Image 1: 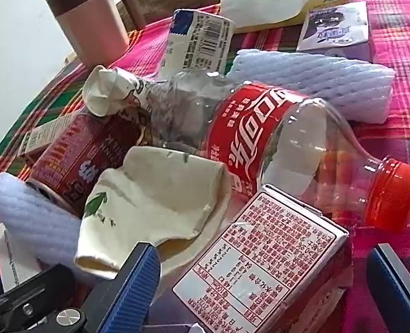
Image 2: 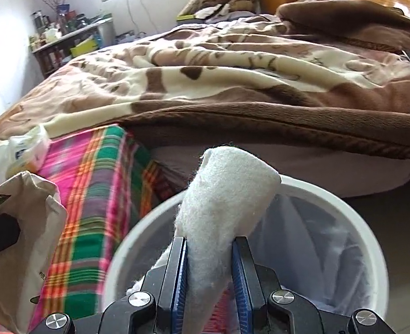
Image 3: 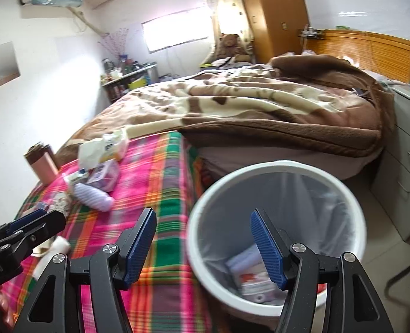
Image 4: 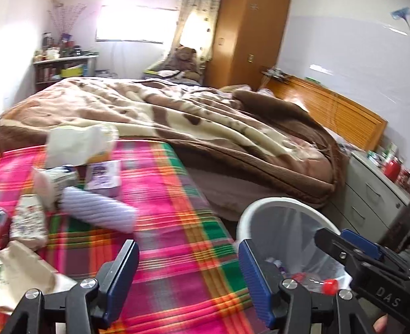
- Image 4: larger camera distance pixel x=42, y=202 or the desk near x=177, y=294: Pixel x=42, y=202.
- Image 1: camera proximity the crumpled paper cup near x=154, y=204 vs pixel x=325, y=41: The crumpled paper cup near x=154, y=204.
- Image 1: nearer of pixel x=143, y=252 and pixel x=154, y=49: Pixel x=143, y=252.
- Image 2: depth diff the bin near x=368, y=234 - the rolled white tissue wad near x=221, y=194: 3.1 inches.
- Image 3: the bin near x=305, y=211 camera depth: 11.7 inches.
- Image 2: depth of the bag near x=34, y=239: 4.9 inches.
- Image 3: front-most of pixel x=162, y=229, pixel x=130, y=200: Pixel x=162, y=229.
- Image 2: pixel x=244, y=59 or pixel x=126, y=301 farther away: Pixel x=244, y=59.
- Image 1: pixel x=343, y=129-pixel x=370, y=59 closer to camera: Pixel x=343, y=129.
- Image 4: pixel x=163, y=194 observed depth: 13.0 inches.
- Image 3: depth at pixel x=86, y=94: 70.1 inches.
